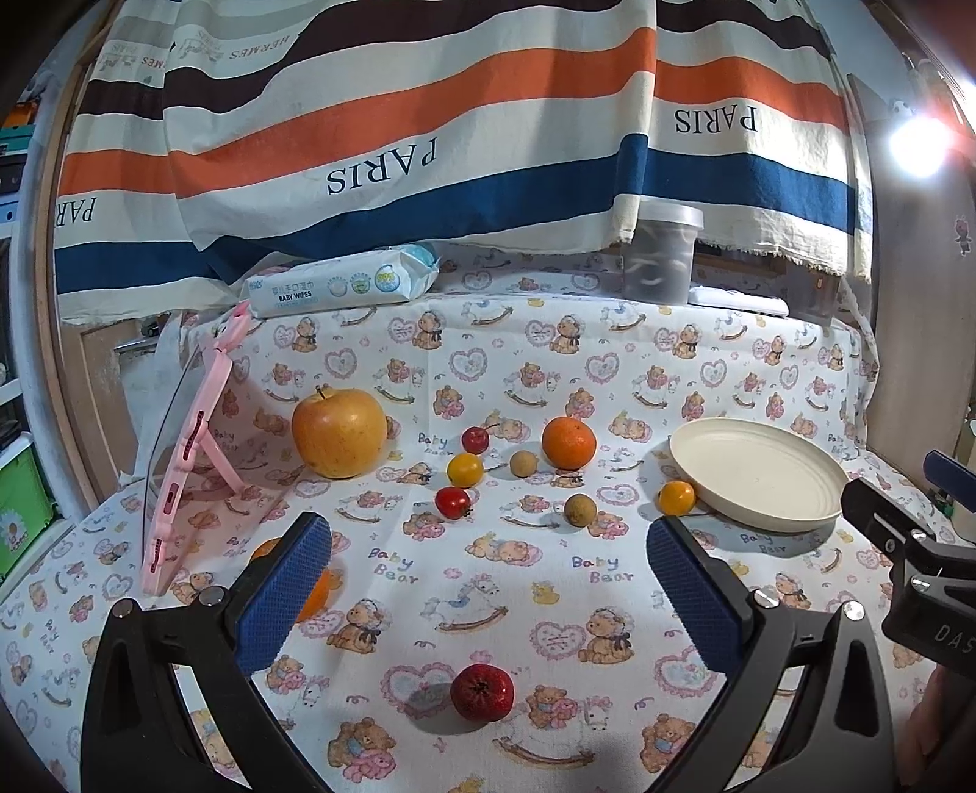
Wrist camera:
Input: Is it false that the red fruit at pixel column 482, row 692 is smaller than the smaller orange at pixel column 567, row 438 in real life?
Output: no
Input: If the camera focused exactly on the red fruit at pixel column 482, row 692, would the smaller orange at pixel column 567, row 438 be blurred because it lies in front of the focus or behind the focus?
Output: behind the focus
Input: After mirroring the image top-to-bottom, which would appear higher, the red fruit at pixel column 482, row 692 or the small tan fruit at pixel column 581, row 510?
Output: the red fruit
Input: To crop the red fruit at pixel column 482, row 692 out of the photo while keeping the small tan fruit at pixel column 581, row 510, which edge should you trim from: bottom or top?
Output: bottom
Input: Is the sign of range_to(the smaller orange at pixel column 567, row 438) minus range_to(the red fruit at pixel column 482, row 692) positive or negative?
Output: positive
